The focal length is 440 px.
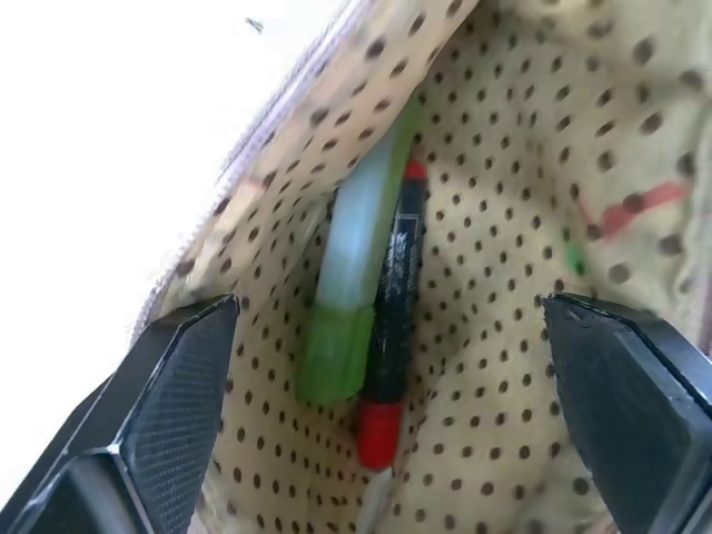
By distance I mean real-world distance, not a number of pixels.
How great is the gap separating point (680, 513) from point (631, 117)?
2.53 inches

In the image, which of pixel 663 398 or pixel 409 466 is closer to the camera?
pixel 663 398

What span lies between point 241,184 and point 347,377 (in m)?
0.081

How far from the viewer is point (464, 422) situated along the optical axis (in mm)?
130

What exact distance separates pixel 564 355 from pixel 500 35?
87 mm

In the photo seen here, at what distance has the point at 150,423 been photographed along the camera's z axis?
61 millimetres

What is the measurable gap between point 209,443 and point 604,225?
0.086 m

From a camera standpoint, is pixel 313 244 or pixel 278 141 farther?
pixel 313 244

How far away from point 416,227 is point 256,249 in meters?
0.066

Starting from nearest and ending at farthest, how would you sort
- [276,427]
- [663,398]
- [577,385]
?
[663,398] → [577,385] → [276,427]

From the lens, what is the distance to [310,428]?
14.2 centimetres

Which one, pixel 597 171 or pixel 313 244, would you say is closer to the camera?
pixel 597 171

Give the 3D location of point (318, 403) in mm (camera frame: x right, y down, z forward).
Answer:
(-11, 44, 143)

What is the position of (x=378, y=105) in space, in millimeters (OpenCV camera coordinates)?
(6, -36, 96)

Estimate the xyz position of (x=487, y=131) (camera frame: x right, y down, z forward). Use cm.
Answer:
(4.2, -4.2, 13.6)

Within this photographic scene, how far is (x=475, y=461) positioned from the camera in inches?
4.71

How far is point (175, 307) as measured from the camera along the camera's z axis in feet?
0.263

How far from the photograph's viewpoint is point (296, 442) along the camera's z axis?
133mm

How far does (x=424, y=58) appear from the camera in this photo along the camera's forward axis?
0.096m

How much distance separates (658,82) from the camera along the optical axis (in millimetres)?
75

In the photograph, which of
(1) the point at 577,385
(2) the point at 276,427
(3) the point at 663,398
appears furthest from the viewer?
(2) the point at 276,427

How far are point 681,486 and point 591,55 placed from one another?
0.079m

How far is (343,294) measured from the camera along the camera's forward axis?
0.448 feet
